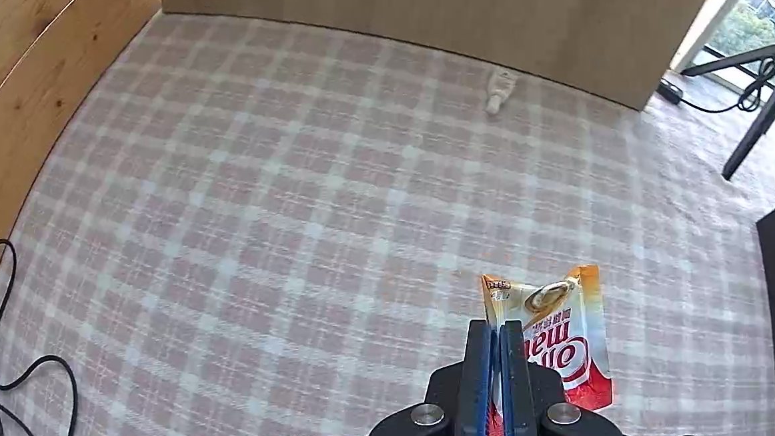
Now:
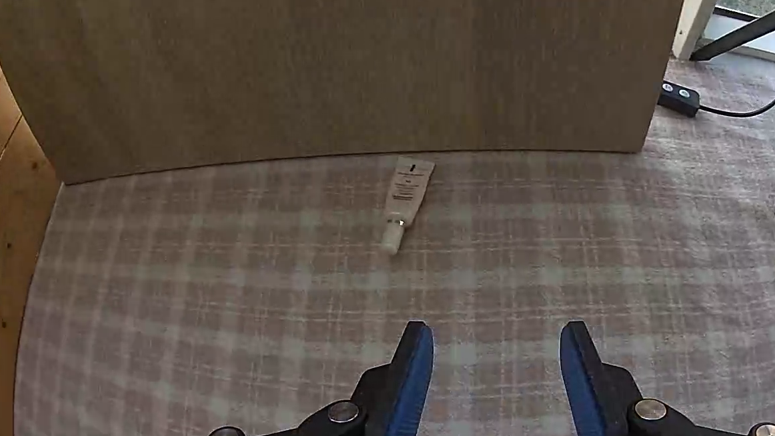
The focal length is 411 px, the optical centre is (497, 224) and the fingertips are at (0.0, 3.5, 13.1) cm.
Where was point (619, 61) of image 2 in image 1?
[646, 49]
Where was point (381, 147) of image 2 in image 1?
[487, 56]
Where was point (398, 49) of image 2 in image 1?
out of view
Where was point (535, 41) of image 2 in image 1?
[605, 25]
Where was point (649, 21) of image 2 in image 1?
[667, 36]
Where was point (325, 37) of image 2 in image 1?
out of view
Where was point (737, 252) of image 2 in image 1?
[696, 183]
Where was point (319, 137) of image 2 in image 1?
[446, 36]
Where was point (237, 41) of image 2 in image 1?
out of view
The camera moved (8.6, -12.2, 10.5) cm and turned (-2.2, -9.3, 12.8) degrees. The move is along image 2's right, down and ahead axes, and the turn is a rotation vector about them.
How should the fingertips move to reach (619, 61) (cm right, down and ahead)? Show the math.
Same point in image 1: (646, 49)
Lens distortion: too large to triangulate
Estimated depth ≈ 21.1 cm
Right of the camera ≈ 6.9 cm
Down from the camera ≈ -9.2 cm
Offset = (right, down, depth) − fingertips = (6.9, -9.2, 21.1) − (0.0, 3.5, 13.1) = (6.9, -12.7, 8.0) cm
Would the fingertips close on that exact spot? no
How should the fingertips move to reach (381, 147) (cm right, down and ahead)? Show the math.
Same point in image 1: (487, 56)
Lens distortion: small
With the camera's turn undone = (487, 56) rotated by (2.2, 9.3, -12.8) degrees = (514, 36)
Parallax in x = 514 − 381 = 133 px
Pixels from centre = 514 − 497 = 17 px
Depth = (focal length × move right − pixels from centre × move ahead) / parallax = (411 × 8.6 − 17 × 10.5) / 133 = (3534.6 − 178.5) / 133 = 3356.1 / 133 = 25.2 cm
Right of the camera ≈ -7.4 cm
Down from the camera ≈ -5.0 cm
Offset = (right, down, depth) − fingertips = (-7.4, -5.0, 25.2) − (0.0, 3.5, 13.1) = (-7.4, -8.5, 12.1) cm
Would the fingertips close on that exact spot? no
